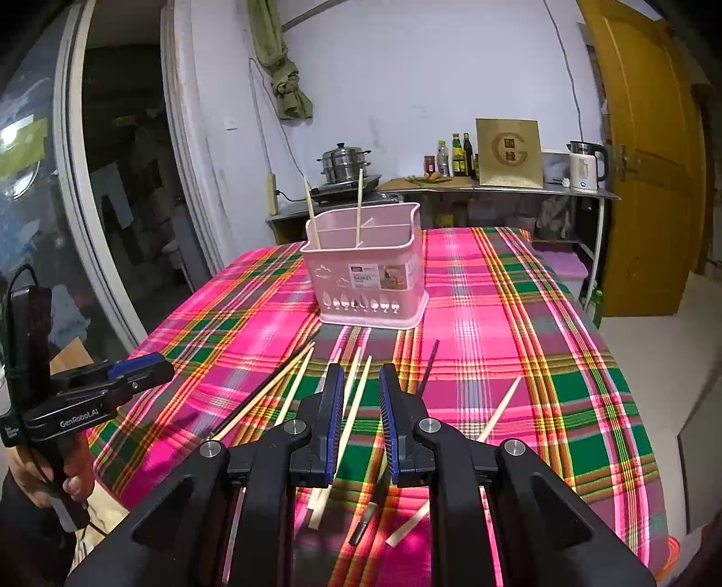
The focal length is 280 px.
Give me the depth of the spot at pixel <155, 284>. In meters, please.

The spot at pixel <155, 284> sits about 2.593 meters away.

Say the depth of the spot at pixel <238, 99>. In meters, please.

It's roughly 1.086 meters from the lens.

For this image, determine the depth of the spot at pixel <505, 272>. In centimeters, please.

Estimated at 42.2 centimeters.

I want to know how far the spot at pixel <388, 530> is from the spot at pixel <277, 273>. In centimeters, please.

They're about 54.9 centimeters apart.

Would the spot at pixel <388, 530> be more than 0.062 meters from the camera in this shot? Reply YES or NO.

YES

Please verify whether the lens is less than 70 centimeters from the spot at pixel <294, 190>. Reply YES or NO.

NO

